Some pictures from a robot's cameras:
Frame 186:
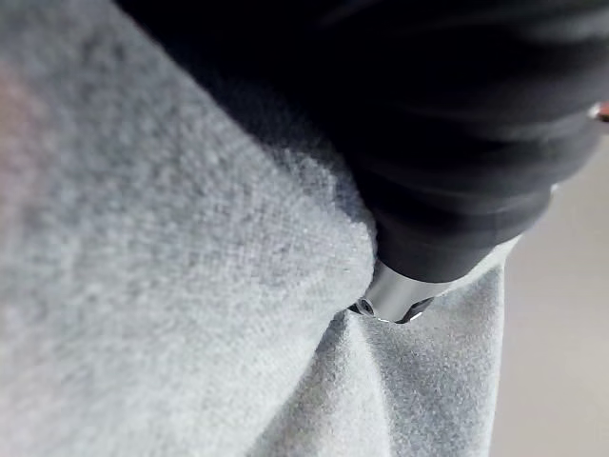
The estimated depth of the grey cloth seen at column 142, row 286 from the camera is five centimetres.
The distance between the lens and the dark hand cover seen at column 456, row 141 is five centimetres.
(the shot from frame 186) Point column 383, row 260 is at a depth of eight centimetres.
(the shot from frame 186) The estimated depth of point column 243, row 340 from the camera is seven centimetres.
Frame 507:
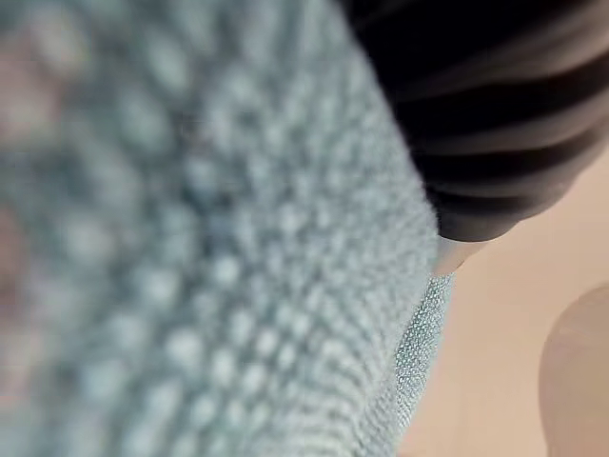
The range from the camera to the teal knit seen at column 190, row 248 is four centimetres.
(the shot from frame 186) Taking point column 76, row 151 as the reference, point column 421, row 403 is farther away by six centimetres.
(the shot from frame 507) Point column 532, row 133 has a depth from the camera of six centimetres.
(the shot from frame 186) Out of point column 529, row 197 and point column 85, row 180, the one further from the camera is point column 529, row 197.
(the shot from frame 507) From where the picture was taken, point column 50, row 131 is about three centimetres away.
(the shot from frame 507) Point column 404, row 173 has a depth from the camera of six centimetres.
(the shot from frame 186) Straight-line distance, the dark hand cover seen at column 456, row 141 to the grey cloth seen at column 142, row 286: six centimetres.
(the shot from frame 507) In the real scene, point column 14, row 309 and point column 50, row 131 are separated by two centimetres, point to point.
